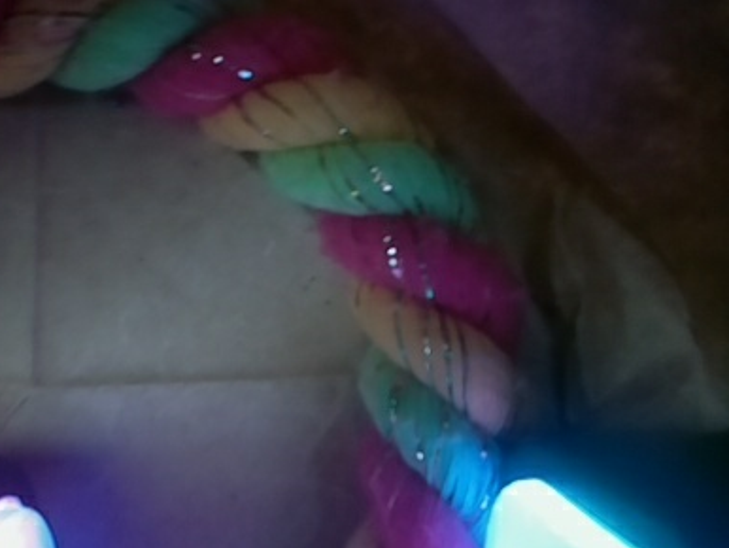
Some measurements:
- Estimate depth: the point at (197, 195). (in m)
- The point at (197, 195) sits about 0.079 m away.
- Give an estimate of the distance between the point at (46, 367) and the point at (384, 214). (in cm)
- I get 4.5 cm.
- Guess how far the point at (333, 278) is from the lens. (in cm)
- I'd say 8.0 cm.
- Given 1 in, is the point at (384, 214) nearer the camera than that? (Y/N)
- N
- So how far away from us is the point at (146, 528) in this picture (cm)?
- About 6.9 cm from the camera.
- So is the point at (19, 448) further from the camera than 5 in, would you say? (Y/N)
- N
